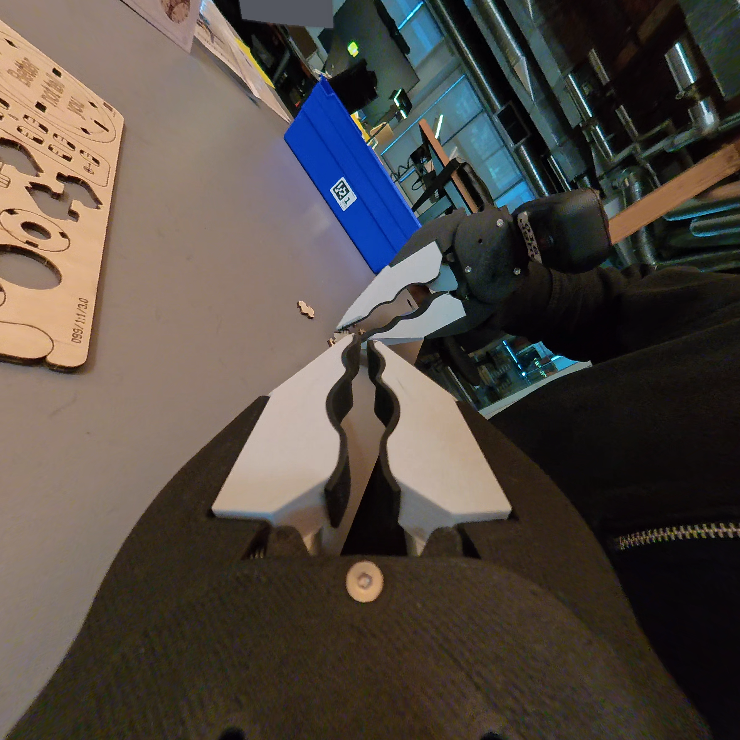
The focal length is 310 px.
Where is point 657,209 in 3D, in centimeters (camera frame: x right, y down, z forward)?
(214.9, -119.8, 232.2)

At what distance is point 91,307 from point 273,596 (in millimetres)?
122

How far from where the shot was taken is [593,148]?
12.263ft

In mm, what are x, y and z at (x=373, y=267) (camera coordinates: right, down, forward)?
(6, -175, 529)

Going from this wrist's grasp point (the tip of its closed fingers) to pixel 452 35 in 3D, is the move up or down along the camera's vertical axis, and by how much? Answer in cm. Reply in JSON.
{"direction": "up", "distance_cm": 520.9}

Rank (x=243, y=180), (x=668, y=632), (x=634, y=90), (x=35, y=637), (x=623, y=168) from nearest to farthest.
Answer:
(x=35, y=637) → (x=668, y=632) → (x=243, y=180) → (x=634, y=90) → (x=623, y=168)

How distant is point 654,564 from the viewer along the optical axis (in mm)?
166

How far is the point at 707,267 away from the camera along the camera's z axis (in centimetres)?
281.1

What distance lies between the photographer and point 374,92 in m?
2.10

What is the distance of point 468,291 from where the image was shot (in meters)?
0.26

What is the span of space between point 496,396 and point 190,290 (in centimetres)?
505.1

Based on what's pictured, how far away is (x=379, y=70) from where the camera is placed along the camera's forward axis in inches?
193.35

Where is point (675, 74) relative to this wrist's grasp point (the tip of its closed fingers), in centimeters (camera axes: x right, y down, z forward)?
(201.6, -193.8, 189.6)

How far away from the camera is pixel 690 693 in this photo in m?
0.13

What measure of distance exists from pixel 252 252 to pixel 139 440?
0.559 feet

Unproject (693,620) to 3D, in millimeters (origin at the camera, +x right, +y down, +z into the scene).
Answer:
(148, 115, 142)

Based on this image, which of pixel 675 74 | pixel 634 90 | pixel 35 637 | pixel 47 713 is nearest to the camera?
pixel 47 713

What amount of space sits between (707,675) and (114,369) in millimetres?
267

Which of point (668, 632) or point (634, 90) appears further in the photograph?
point (634, 90)

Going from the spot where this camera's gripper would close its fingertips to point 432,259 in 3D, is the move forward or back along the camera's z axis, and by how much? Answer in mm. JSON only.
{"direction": "forward", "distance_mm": 91}

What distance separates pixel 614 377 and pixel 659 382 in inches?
1.22

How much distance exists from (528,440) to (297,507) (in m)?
0.26

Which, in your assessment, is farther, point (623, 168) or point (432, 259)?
point (623, 168)

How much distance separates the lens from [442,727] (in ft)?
0.12

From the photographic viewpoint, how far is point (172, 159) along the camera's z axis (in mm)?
212

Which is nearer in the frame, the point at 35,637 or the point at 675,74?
the point at 35,637

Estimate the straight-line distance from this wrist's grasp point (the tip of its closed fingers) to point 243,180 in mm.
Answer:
242
